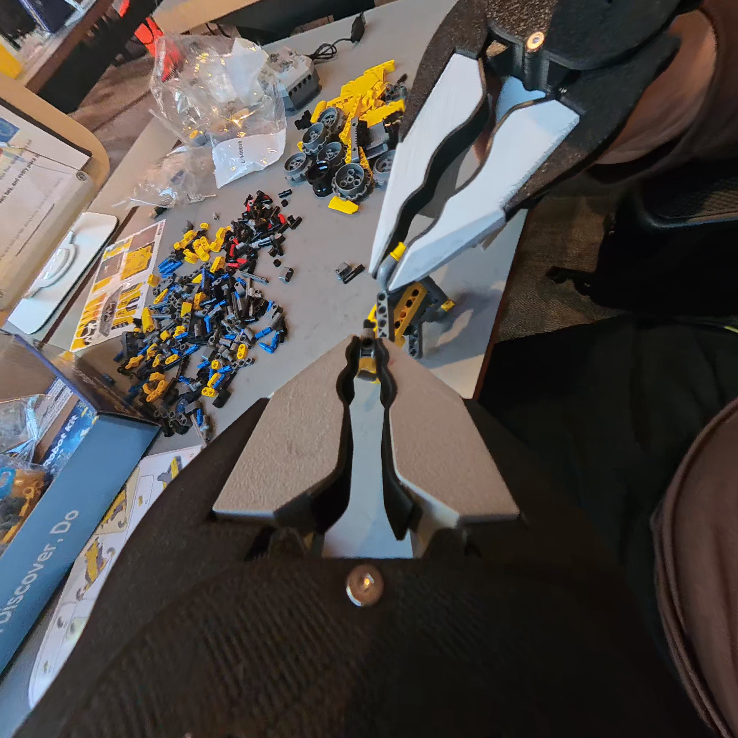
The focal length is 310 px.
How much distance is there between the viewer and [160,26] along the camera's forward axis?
600mm

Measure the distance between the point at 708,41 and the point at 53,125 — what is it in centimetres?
67.6

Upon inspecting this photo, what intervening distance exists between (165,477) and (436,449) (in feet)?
0.939

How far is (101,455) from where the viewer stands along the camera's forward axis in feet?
0.853

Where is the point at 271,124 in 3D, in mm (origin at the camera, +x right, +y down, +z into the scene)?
(-127, -318, 403)

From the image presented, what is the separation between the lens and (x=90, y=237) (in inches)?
20.23

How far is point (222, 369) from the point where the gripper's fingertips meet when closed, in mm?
196

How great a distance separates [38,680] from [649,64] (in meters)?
0.499

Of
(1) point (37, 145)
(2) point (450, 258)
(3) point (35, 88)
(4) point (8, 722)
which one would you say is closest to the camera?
(2) point (450, 258)

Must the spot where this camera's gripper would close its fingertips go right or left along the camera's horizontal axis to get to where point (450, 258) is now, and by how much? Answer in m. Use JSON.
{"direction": "right", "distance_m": 0.041}

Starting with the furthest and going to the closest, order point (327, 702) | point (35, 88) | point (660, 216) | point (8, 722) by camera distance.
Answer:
point (35, 88) > point (8, 722) > point (660, 216) > point (327, 702)

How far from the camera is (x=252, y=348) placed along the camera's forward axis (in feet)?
0.971

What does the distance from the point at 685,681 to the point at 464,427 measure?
27.0 centimetres

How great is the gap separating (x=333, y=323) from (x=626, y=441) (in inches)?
9.97

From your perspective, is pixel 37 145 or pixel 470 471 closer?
pixel 470 471

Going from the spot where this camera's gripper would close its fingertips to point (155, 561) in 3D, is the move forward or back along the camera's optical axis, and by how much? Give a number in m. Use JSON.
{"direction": "back", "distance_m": 0.096}

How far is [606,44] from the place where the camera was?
0.370 feet

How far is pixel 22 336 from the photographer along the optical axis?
0.347 m

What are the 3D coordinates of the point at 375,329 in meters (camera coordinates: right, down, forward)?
(0.004, -0.022, 0.174)

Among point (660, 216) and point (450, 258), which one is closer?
point (450, 258)

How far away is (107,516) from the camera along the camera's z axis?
28.0 cm

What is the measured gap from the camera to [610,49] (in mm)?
112

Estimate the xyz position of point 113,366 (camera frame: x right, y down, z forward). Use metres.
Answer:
(-0.300, -0.002, 0.364)

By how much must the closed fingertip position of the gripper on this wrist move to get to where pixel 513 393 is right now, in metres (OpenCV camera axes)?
(0.137, 0.038, 0.141)

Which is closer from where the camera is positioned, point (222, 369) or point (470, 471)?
point (470, 471)

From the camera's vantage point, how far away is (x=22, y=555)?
0.237m

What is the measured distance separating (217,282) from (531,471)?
358 millimetres
